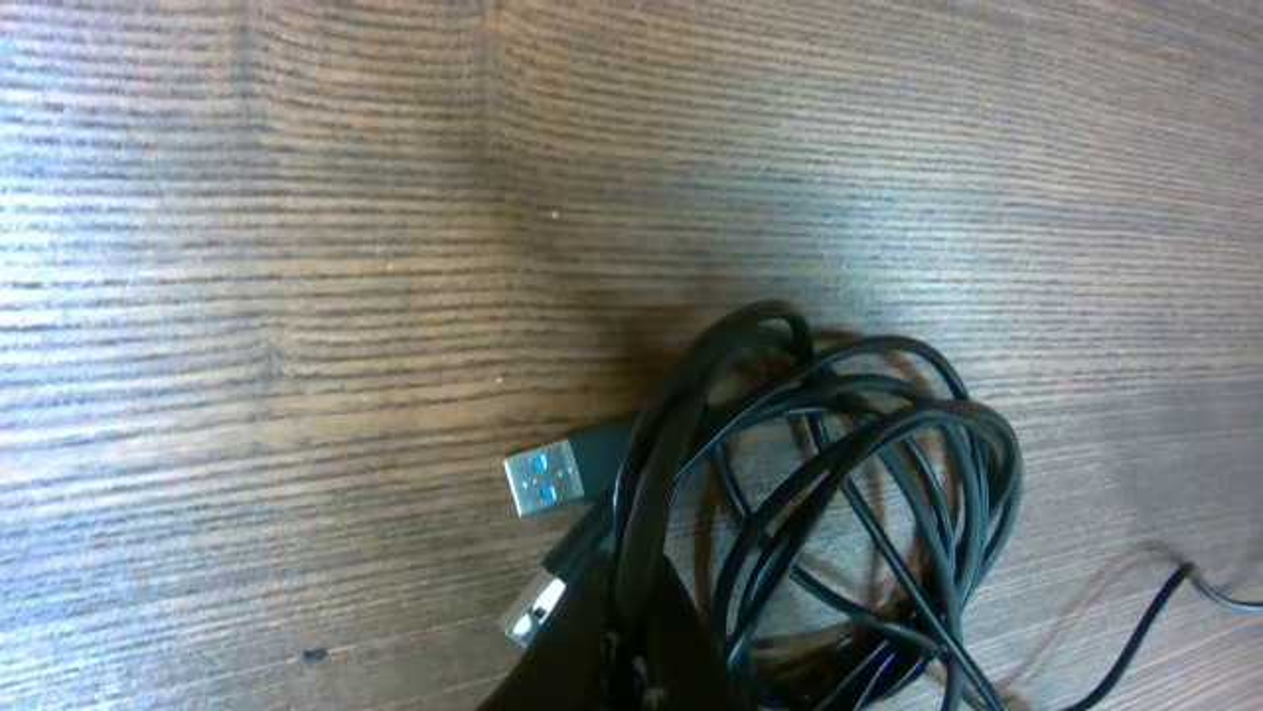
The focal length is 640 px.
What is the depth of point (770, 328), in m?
0.144
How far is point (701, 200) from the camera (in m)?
0.133
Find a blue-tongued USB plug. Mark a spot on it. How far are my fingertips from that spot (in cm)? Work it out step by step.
Where the fingertips would meet: pixel (626, 584), depth ≈ 9.5 cm
Blue-tongued USB plug: pixel (561, 478), depth ≈ 12.5 cm
Ahead = object depth − fingertip depth = 12.5 − 9.5 = 3.0 cm
Right of the fingertips ≈ -1.3 cm
Down from the fingertips ≈ -1.0 cm
Total distance = √(ahead² + right² + down²) = √(3.0² + (-1.3)² + (-1.0)²) = 3.4 cm
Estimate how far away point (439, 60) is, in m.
0.107
